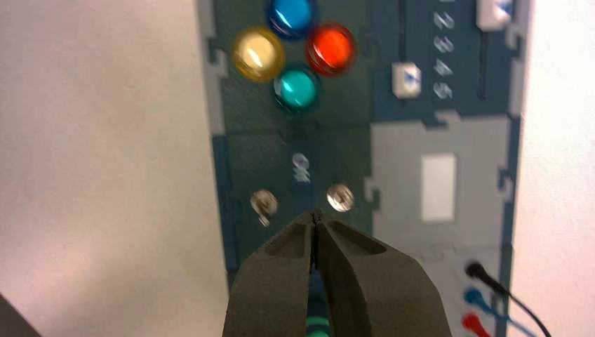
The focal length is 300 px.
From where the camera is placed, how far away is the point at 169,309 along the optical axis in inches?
12.43

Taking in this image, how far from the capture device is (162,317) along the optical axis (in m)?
0.317

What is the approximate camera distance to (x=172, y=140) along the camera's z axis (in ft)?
0.928

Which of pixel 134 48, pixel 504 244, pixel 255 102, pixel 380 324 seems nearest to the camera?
pixel 380 324

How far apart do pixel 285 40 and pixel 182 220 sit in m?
0.202

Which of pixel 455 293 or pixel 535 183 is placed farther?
pixel 535 183

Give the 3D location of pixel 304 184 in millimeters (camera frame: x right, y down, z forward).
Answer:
(8, 10, 208)

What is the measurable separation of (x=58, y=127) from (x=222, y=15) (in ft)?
0.670

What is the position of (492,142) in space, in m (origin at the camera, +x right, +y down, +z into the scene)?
(0.141, -0.019, 0.210)

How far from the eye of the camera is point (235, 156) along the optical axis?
7.97 inches

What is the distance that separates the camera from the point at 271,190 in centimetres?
20.8

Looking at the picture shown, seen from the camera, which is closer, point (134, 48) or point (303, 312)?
point (303, 312)

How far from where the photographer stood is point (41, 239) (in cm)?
29.5

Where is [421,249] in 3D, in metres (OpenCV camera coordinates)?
(0.096, 0.059, 0.222)

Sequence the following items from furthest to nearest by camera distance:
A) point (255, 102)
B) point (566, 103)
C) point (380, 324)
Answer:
point (566, 103), point (255, 102), point (380, 324)

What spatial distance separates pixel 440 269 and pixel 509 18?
0.594 ft

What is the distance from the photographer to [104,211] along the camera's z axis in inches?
11.51

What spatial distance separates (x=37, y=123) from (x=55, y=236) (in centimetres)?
11.2

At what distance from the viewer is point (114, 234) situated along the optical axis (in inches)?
11.70

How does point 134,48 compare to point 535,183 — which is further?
point 535,183

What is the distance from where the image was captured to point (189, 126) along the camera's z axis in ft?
0.923

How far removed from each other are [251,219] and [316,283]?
2.72 inches

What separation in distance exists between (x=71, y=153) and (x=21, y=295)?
0.533 ft
